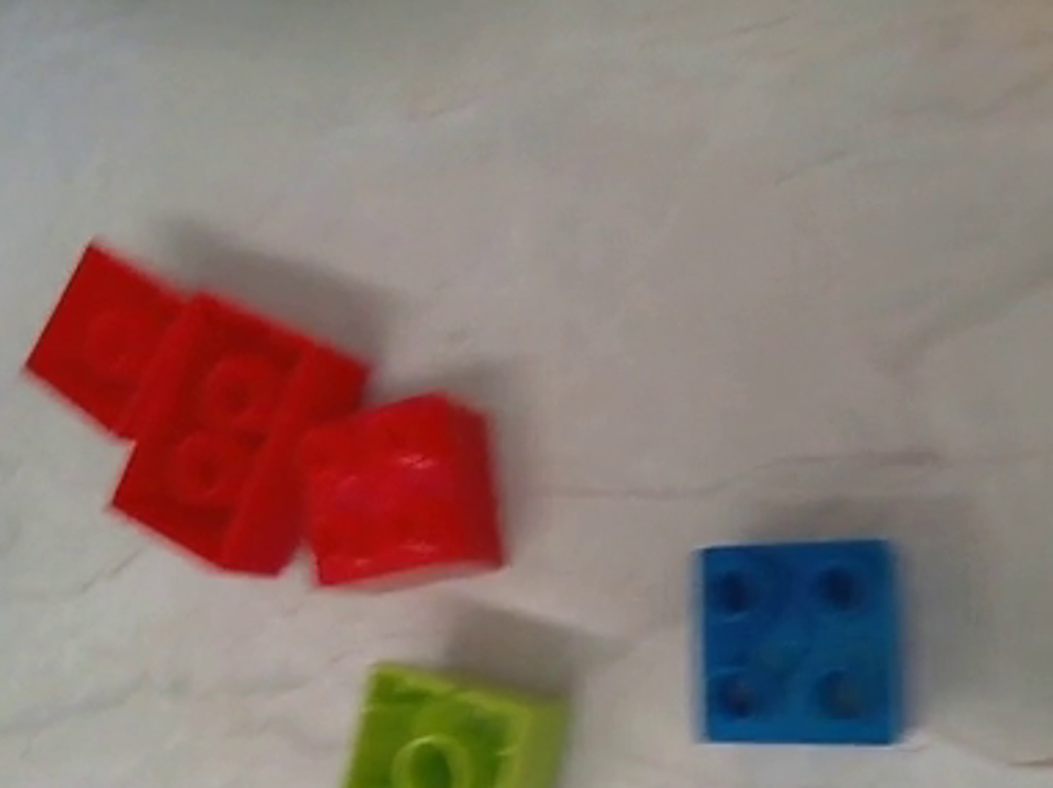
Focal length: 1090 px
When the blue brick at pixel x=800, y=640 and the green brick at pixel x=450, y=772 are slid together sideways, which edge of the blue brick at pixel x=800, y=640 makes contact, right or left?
left
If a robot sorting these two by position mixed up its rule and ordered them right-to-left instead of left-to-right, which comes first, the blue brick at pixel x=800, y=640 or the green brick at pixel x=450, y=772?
the blue brick
